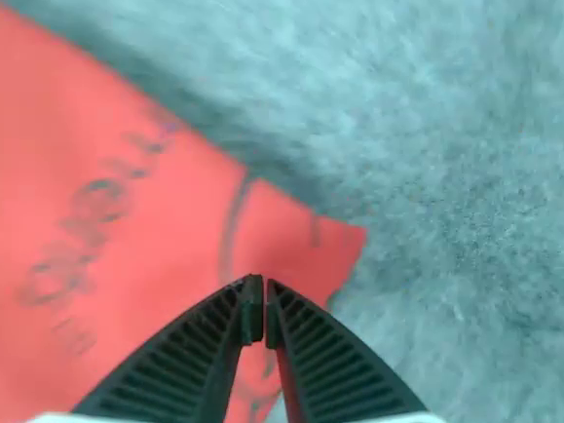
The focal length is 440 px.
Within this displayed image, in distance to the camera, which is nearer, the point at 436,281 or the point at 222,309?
the point at 222,309

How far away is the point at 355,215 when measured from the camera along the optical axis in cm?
16.9

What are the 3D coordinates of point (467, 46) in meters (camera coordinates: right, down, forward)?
(0.065, -0.058, 0.157)

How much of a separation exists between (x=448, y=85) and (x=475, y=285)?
77mm

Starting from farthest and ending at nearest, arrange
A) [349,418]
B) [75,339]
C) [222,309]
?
[75,339], [222,309], [349,418]

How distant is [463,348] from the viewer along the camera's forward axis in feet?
0.573

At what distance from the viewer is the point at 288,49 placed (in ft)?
0.505

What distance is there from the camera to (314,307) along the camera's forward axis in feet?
0.375

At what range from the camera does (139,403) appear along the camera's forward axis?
82 mm

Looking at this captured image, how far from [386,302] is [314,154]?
65 mm

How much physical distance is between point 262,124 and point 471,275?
3.92 inches

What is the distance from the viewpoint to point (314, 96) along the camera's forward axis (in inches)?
6.19

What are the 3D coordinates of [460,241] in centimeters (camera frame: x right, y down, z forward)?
(6.9, 1.1, 17.2)

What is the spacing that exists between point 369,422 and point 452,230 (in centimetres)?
11.0

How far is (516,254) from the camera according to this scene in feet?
0.563

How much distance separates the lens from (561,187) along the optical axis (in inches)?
6.62

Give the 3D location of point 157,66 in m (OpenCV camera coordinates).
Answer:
(-0.043, -0.049, 0.151)

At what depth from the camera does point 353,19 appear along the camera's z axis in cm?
15.3

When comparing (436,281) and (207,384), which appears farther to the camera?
(436,281)

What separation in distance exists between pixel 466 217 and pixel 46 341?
0.156m

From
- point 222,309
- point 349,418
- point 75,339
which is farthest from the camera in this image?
point 75,339

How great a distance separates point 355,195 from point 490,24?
75 millimetres

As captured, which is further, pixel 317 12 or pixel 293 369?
pixel 317 12
